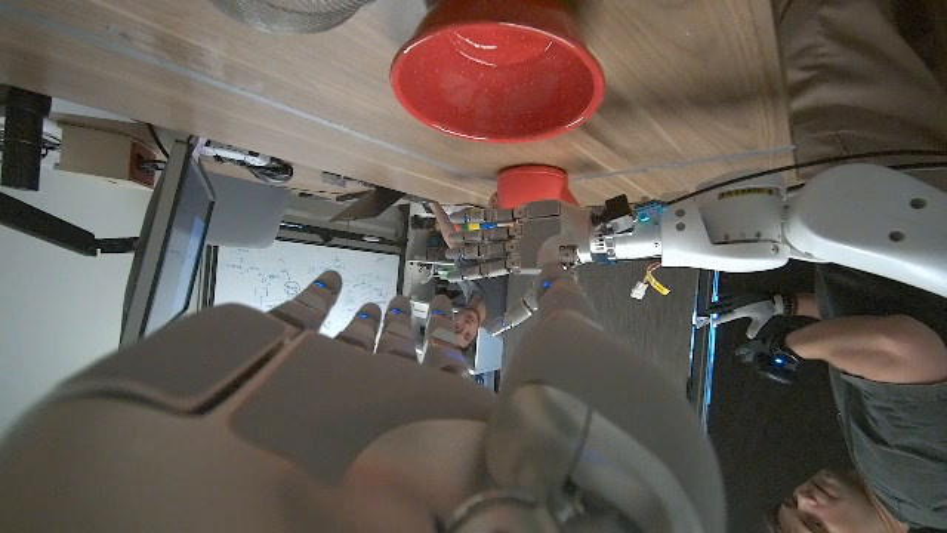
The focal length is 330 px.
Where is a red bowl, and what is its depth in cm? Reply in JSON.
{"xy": [496, 74], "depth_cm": 30.2}
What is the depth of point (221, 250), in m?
1.824
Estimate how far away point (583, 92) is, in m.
0.256
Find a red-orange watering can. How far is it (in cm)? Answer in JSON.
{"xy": [534, 187], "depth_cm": 57.2}
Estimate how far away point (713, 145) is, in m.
0.433
